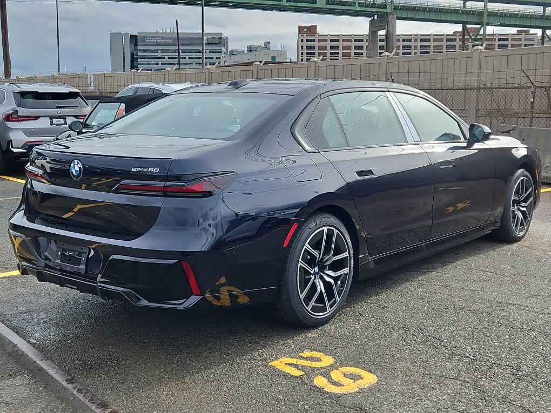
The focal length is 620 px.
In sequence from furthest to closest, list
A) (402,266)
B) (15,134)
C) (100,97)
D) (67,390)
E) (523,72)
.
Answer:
1. (100,97)
2. (523,72)
3. (15,134)
4. (402,266)
5. (67,390)

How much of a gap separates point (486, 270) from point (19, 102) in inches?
366

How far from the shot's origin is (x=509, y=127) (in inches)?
466

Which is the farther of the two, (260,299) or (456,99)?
(456,99)

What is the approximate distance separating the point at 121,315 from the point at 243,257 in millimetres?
1234

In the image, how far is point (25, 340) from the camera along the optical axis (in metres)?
3.66

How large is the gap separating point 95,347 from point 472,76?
16720 mm

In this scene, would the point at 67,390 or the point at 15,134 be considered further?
the point at 15,134

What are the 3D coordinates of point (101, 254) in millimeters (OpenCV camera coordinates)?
(-924, 255, 3305)

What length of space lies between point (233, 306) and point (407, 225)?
1.62m

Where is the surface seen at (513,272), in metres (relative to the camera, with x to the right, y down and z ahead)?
(1.94, 0.54, 5.07)

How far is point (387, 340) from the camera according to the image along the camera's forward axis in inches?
143

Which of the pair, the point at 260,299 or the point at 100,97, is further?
the point at 100,97

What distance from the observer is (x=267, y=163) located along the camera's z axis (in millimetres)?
3580

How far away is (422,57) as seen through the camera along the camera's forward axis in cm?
1959

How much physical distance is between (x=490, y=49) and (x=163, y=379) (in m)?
17.9

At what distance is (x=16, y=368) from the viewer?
3.30m

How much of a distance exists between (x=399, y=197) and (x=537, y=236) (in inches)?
114

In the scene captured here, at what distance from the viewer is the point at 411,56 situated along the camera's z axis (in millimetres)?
20203

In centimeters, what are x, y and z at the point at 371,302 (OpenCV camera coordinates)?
(68, 67, 437)

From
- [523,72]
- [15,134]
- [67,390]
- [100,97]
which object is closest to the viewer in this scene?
[67,390]

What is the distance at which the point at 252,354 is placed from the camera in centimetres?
346

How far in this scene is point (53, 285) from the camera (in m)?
4.84
